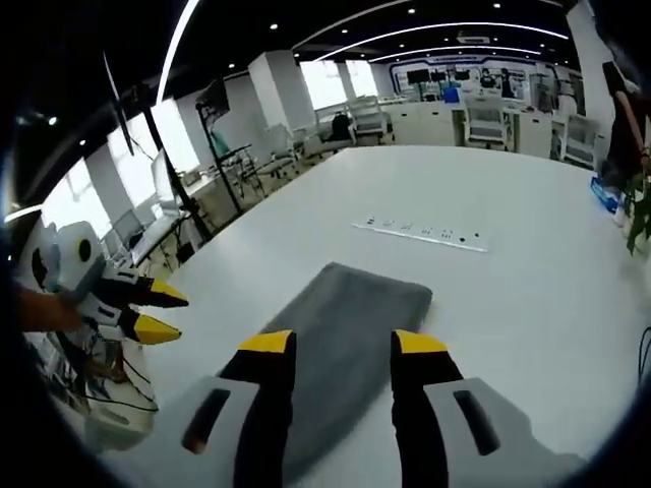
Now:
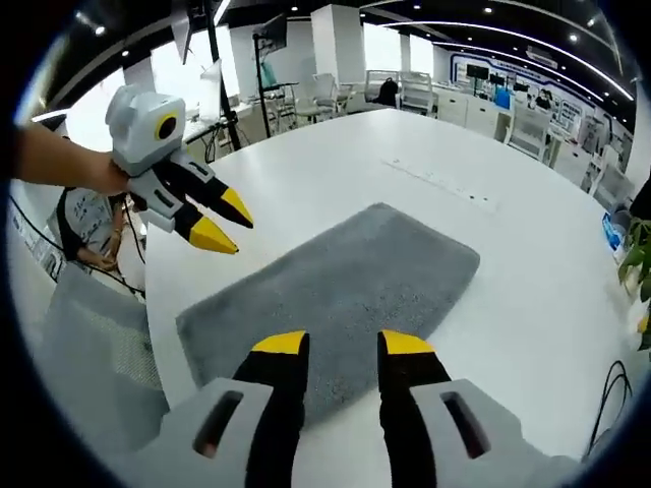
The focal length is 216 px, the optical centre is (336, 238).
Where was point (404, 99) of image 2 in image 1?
[357, 128]
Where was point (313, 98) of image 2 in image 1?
[271, 152]
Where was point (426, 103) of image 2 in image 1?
[380, 125]
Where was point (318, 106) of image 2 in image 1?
[278, 159]
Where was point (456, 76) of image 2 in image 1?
[399, 87]
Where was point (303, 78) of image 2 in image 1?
[257, 134]
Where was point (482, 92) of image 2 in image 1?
[428, 93]
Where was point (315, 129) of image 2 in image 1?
[277, 199]
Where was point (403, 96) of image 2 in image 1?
[355, 125]
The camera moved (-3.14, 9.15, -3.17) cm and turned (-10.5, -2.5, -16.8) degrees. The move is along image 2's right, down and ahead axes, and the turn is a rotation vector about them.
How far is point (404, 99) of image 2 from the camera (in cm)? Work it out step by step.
In image 1: (357, 128)
Lens distortion: too large to triangulate
Estimated depth ≈ 232.8 cm
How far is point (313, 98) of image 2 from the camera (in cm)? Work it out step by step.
In image 1: (271, 152)
Lens distortion: too large to triangulate
Estimated depth ≈ 292.6 cm
